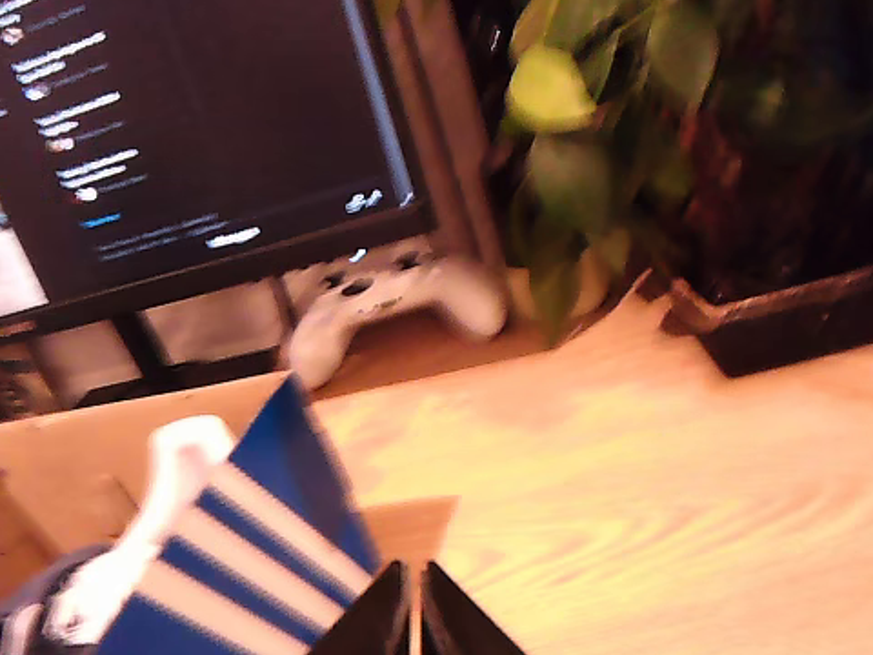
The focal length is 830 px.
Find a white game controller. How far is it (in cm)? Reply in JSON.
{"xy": [390, 299], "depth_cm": 58.7}
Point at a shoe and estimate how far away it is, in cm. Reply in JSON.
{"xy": [99, 590], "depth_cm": 26.2}
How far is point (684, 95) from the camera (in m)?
0.352
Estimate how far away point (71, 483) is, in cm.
40.5
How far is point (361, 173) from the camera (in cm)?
43.8
